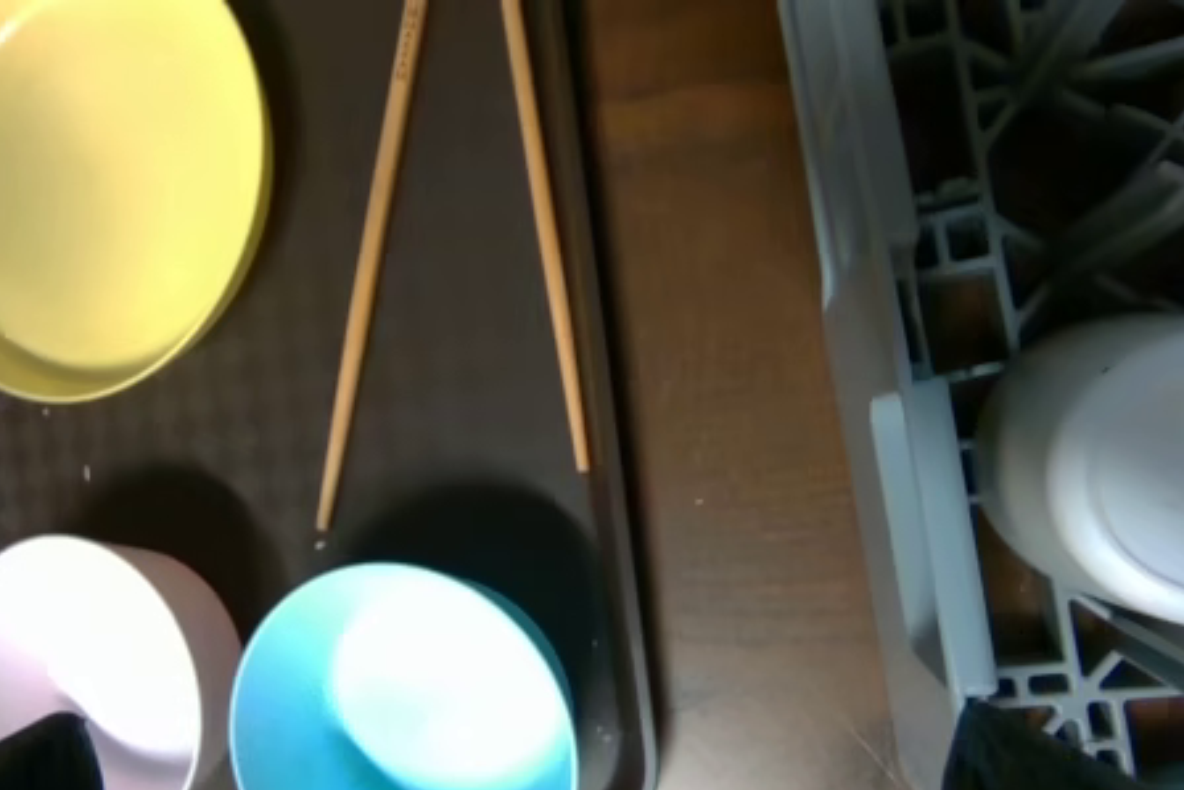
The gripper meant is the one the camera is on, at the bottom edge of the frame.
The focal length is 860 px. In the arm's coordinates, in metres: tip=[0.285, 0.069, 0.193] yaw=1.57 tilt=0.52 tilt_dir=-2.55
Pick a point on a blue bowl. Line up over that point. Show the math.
Blue bowl: at (403, 780)
Going straight down, the gripper lands at: (692, 577)
Error right in the picture ≈ -0.104 m
Error up in the picture ≈ -0.079 m
Picture right, in the arm's axes = (cos(yaw), sin(yaw)) = (cos(1.57), sin(1.57)) = (0.001, 1.000)
Picture up, in the arm's axes = (-sin(yaw), cos(yaw)) = (-1.000, 0.001)
Move = error right · picture right + error up · picture up = -0.104 · (0.001, 1.000) + (-0.079) · (-1.000, 0.001) = (0.079, -0.104) m
Goal = tip + move = (0.285, 0.069) + (0.079, -0.104) = (0.364, -0.035) m
Distance to move = √(0.079² + (-0.104)²) = 0.131 m
Lined up to begin with (within 0.02 m)? 0.131 ≥ 0.02, so no
